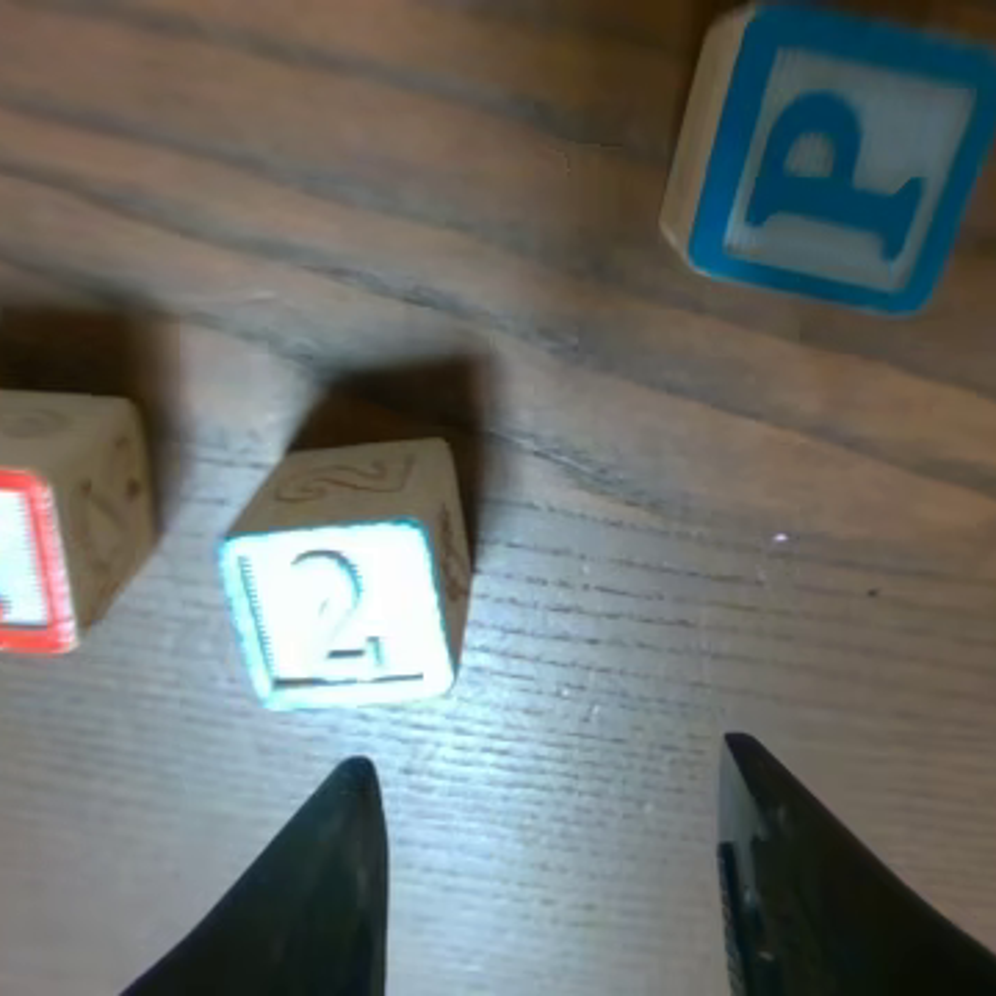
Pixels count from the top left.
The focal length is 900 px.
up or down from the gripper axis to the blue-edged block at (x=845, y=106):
up
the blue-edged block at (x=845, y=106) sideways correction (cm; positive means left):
-3.5
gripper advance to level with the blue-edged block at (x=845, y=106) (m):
0.034
